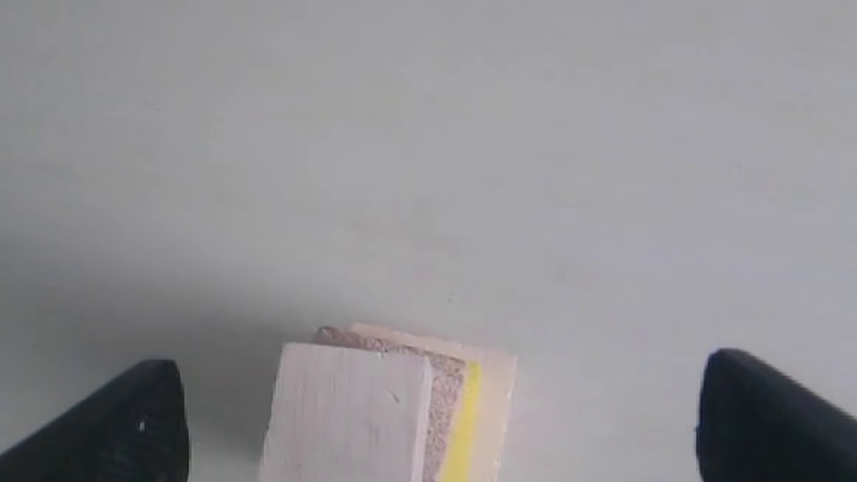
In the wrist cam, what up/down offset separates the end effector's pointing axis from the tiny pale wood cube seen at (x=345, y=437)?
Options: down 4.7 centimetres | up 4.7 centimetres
down 4.7 centimetres
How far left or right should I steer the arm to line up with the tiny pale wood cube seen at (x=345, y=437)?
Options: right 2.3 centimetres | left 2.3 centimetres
left 2.3 centimetres
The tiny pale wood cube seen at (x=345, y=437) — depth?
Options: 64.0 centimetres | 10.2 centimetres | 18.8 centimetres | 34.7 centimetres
18.8 centimetres
